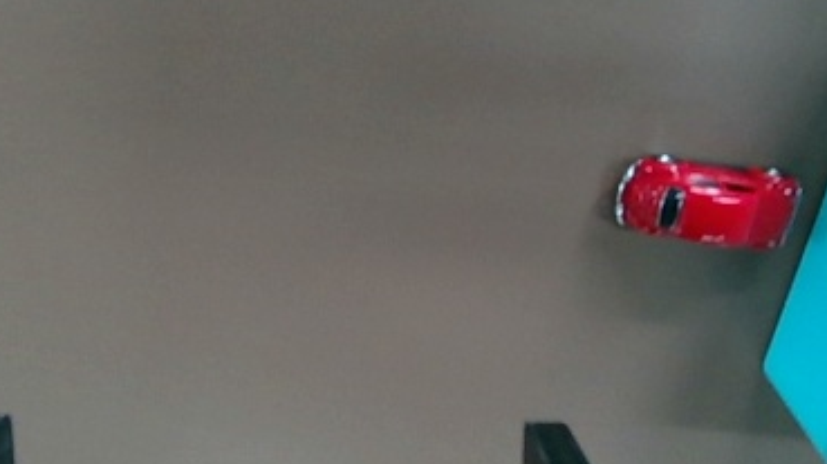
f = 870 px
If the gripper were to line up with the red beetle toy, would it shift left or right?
right
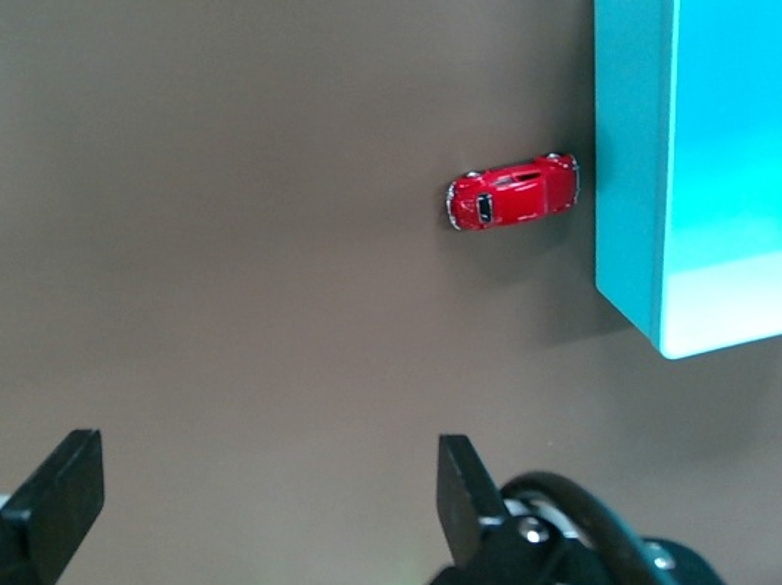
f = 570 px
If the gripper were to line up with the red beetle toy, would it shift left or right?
right
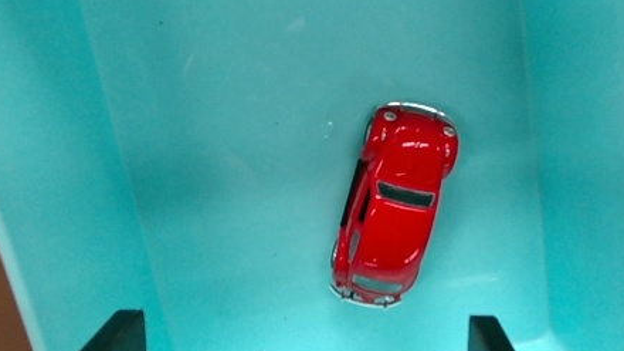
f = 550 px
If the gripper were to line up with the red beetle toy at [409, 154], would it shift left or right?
right
